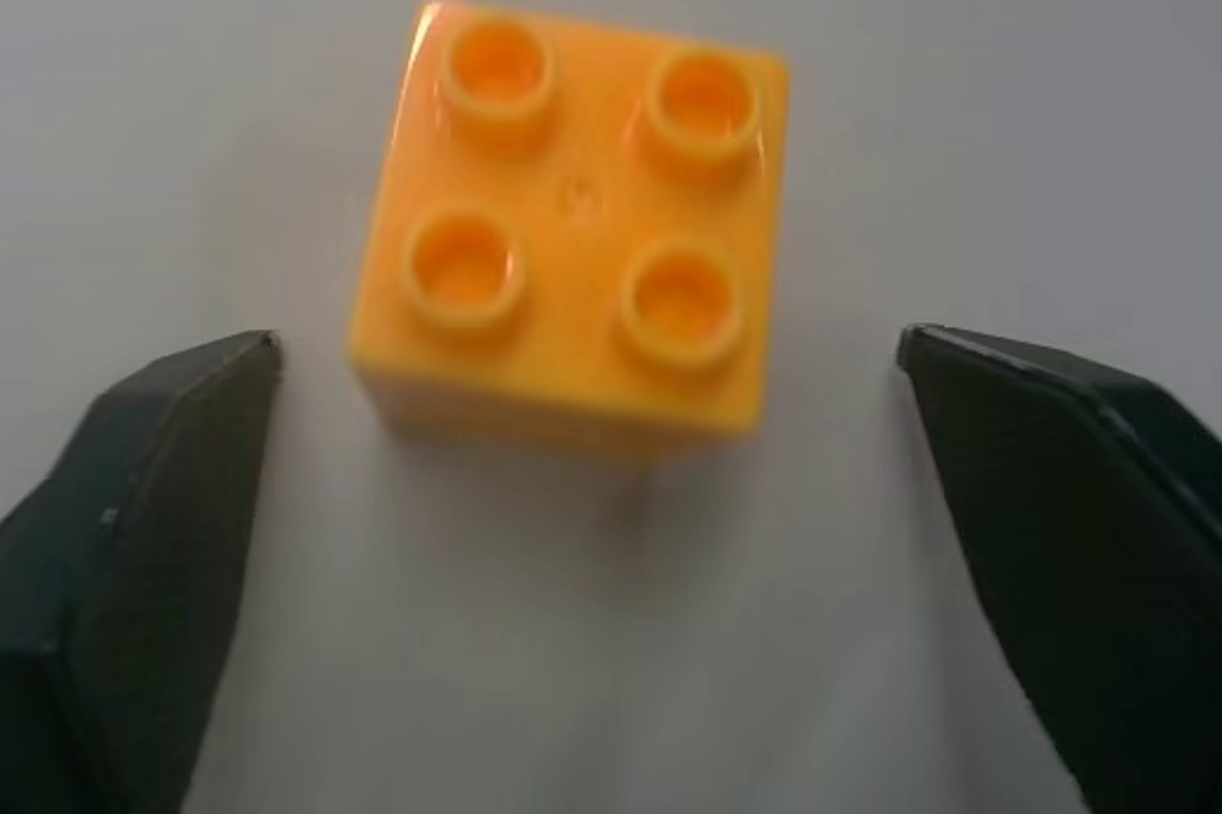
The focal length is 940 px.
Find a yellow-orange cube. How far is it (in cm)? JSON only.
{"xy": [565, 288], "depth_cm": 7.8}
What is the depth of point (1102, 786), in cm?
7.0
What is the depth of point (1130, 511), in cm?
6.6
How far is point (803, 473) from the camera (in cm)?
9.9
